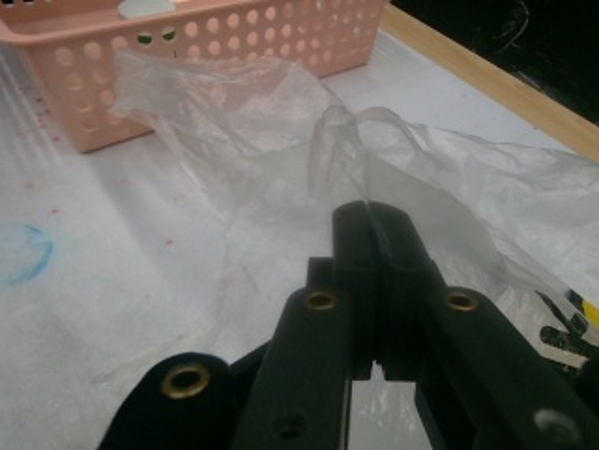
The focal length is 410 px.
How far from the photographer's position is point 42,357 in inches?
7.68

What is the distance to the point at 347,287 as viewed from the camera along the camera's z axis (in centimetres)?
8.1

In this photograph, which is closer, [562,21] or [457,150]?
[457,150]

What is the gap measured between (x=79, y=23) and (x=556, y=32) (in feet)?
5.542

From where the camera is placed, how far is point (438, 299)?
0.070 metres

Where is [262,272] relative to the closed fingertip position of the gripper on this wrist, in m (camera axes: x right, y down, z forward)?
(-0.038, 0.020, 0.118)

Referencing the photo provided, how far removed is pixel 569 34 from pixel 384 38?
4.741 ft

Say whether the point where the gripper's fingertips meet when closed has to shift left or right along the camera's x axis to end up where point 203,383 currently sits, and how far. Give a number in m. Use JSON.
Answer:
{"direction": "left", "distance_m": 0.032}

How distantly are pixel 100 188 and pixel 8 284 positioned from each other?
0.073 metres

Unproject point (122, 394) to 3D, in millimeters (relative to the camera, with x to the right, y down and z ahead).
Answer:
(-77, 75, 186)

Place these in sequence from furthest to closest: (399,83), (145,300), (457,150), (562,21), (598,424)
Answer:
(562,21), (399,83), (457,150), (145,300), (598,424)

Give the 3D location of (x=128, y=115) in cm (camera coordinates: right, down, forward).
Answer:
(-11.0, -7.1, 27.3)

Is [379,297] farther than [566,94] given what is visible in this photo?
No

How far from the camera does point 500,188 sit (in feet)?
0.855

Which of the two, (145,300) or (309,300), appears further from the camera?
(145,300)

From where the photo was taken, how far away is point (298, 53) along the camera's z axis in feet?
1.055

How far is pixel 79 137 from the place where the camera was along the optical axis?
0.270 metres

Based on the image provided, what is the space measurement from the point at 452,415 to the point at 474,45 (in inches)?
68.50

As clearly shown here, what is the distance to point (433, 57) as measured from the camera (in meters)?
0.433

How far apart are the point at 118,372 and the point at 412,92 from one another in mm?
311

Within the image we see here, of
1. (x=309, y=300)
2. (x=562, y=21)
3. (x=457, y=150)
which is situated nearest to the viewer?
(x=309, y=300)

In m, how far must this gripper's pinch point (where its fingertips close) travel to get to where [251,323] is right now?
0.115

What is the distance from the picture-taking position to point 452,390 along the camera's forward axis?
0.062 m

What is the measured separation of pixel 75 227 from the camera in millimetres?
243

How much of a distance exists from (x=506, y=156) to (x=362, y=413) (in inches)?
7.66

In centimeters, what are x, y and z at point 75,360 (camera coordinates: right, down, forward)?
(-10.2, 6.2, 19.4)

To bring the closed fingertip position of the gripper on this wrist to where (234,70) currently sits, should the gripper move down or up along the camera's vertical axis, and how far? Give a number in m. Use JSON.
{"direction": "up", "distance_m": 0.104}
